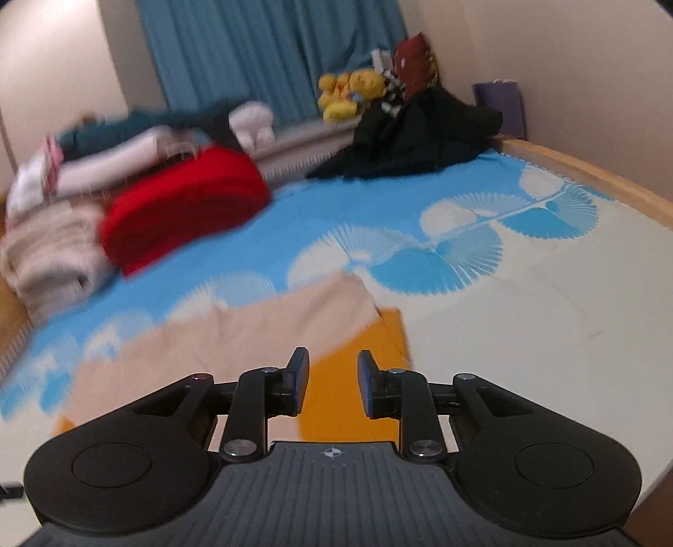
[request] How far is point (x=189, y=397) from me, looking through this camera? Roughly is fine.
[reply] 8 cm
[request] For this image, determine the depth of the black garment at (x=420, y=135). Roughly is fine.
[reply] 91 cm
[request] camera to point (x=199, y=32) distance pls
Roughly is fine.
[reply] 145 cm
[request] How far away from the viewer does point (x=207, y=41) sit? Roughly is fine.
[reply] 150 cm
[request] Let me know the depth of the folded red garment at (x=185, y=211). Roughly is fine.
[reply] 88 cm
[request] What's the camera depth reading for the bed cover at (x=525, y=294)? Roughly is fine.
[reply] 41 cm
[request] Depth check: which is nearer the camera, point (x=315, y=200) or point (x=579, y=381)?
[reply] Point (x=579, y=381)
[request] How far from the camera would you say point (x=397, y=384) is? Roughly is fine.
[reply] 10 cm
